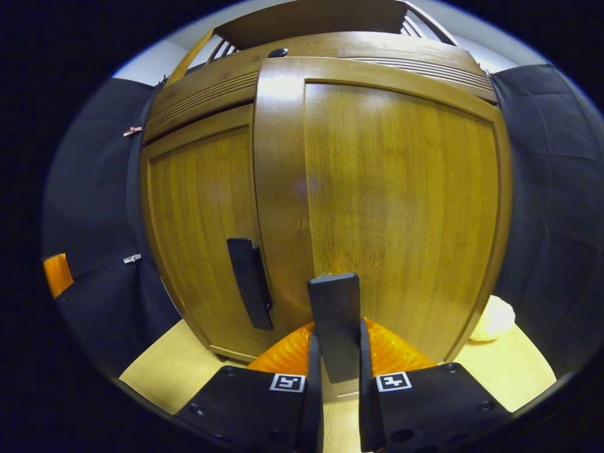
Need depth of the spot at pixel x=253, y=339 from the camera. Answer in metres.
From the lens, the spot at pixel x=253, y=339 is about 0.296 metres away.
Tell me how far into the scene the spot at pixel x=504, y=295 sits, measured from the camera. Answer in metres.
The z-distance from the camera to the spot at pixel x=504, y=295 is 0.565 metres.
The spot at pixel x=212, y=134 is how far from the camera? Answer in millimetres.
The range from the camera to the spot at pixel x=212, y=134 is 206 millimetres.
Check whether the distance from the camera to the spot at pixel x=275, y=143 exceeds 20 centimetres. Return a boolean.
false
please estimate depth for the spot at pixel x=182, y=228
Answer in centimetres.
Seen from the camera, the spot at pixel x=182, y=228 lies at a depth of 25.2 centimetres.
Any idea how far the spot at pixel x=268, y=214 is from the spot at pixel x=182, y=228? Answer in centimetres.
The actual distance between the spot at pixel x=268, y=214 and the spot at pixel x=182, y=228 is close to 19.7 centimetres.
